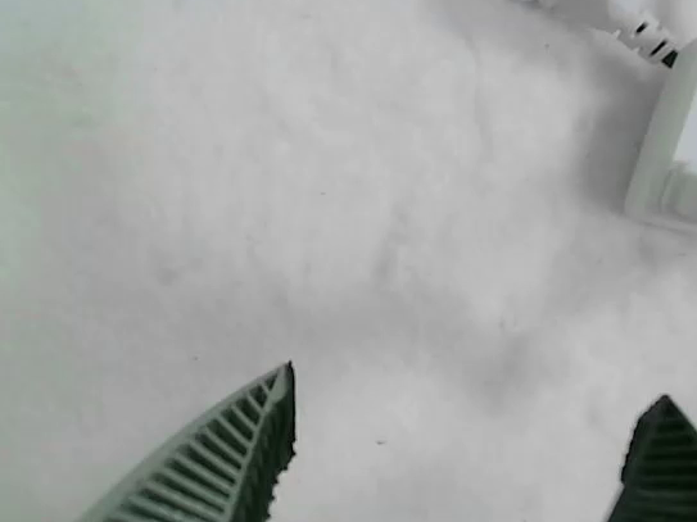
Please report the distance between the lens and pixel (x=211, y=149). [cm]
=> 18.2 cm.
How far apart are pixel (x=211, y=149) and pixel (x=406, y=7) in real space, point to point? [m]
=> 0.075 m.
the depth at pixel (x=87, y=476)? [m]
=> 0.171 m.
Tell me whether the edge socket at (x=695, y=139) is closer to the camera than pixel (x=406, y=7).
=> Yes.
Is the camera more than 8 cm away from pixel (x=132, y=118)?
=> Yes.
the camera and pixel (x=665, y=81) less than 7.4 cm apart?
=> No.
